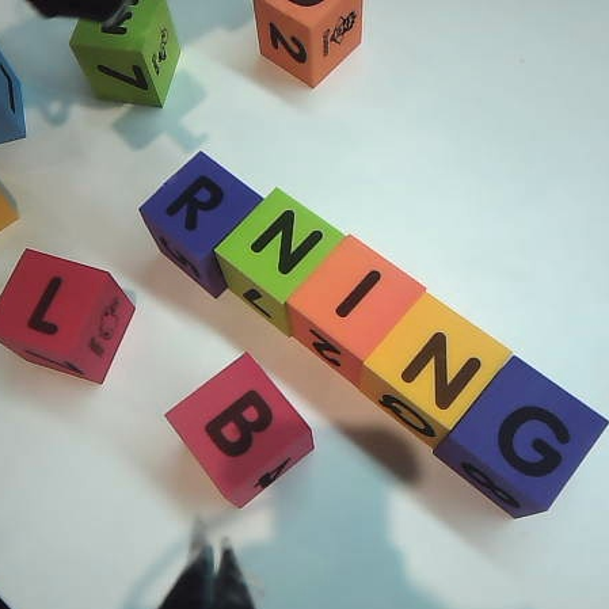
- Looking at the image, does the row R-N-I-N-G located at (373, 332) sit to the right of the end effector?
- yes
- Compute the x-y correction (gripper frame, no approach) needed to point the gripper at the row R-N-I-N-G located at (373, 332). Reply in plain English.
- Aligning the claw with the row R-N-I-N-G located at (373, 332) in the end effector's frame takes 5.5 cm to the right and 8.0 cm down.
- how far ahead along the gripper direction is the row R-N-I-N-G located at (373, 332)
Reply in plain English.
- The forward distance from the fingertips along the approach axis to the row R-N-I-N-G located at (373, 332) is 19.4 cm.
